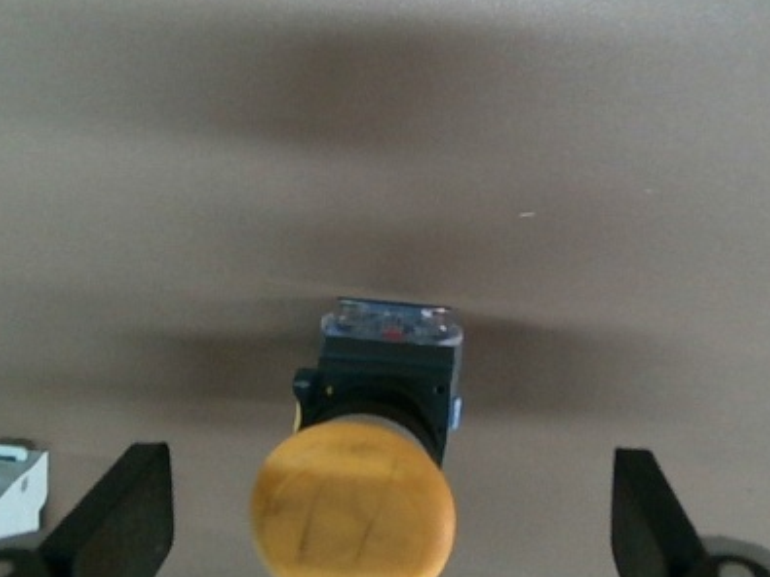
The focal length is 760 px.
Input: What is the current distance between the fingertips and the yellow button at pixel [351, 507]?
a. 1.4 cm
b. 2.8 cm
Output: b
